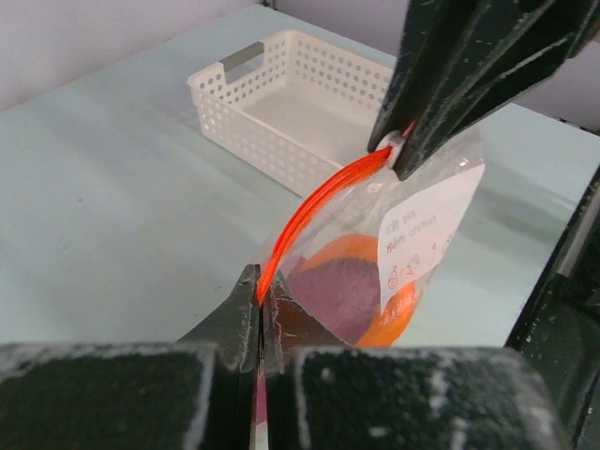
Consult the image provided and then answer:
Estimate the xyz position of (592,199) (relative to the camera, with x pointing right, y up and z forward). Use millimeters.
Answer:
(363, 32, 529)

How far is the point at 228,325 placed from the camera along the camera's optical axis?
0.090m

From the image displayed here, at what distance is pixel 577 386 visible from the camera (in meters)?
0.366

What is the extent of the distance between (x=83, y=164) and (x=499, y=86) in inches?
19.34

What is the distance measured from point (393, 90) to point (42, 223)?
17.03 inches

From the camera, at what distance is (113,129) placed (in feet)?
1.809

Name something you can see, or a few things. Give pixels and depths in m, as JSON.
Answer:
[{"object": "white basket", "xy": [253, 127], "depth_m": 0.463}]

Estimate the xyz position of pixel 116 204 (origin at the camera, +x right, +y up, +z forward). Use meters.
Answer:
(-0.218, 0.024, 0.462)

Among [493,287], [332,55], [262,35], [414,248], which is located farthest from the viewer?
[262,35]

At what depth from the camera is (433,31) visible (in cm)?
14.4

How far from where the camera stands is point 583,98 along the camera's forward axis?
2.217ft

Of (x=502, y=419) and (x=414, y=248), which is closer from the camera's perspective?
(x=502, y=419)

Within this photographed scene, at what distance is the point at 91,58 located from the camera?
25.23 inches

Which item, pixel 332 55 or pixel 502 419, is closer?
pixel 502 419

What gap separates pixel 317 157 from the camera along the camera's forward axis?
423mm

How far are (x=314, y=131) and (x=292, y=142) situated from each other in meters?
0.153

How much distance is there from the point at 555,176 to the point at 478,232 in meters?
0.167

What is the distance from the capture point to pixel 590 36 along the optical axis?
0.517 ft
